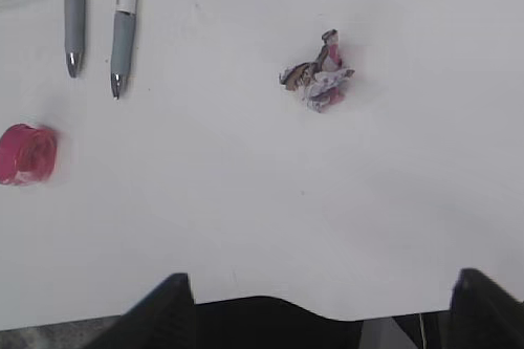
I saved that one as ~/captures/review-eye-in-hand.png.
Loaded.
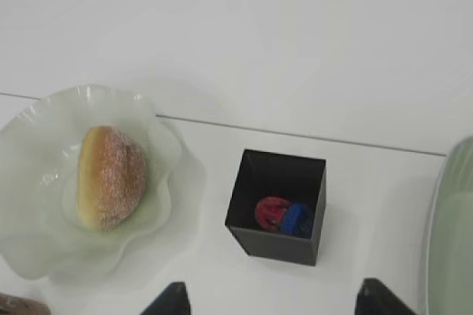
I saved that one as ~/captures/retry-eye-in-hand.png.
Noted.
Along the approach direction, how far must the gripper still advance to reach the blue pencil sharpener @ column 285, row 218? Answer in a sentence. The along-axis distance from the fingertips to the blue pencil sharpener @ column 285, row 218 works out to 27.8 centimetres.
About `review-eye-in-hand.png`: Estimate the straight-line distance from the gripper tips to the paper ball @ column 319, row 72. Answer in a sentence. The straight-line distance between the gripper tips and the paper ball @ column 319, row 72 is 17.4 centimetres.
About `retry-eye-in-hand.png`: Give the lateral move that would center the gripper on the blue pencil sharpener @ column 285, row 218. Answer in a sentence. Measured sideways from the fingers, the position of the blue pencil sharpener @ column 285, row 218 is 2.0 centimetres right.
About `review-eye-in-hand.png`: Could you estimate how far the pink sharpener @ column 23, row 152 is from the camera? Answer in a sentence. Seen from the camera, the pink sharpener @ column 23, row 152 lies at a depth of 33.5 centimetres.
